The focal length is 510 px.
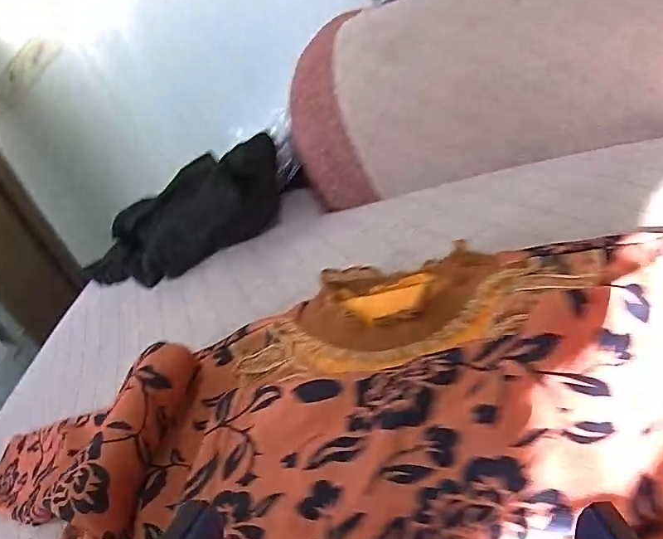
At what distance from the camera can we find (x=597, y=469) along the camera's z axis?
16.3 centimetres

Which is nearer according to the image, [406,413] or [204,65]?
[406,413]

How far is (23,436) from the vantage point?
51.7 centimetres

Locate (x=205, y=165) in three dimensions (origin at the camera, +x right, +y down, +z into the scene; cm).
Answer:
(-16.9, -14.1, 65.9)

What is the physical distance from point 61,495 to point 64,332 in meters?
0.539

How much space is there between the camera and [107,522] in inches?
10.35

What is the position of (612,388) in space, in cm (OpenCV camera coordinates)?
(12.0, 4.8, 19.1)

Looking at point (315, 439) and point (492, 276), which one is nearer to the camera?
point (315, 439)

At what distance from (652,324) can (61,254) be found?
4.137 ft

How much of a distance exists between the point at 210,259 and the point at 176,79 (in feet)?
1.674

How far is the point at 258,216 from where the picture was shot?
616 millimetres

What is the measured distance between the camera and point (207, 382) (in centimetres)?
36.6

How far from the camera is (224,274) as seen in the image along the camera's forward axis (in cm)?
57.7

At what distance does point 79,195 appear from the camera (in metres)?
1.177

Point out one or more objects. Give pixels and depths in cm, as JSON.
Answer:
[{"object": "pink bolster", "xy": [551, 84], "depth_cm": 46.5}]

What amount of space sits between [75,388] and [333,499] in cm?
44.6

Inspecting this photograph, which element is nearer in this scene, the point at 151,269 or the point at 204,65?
the point at 151,269

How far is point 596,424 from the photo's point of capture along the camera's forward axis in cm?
18.0
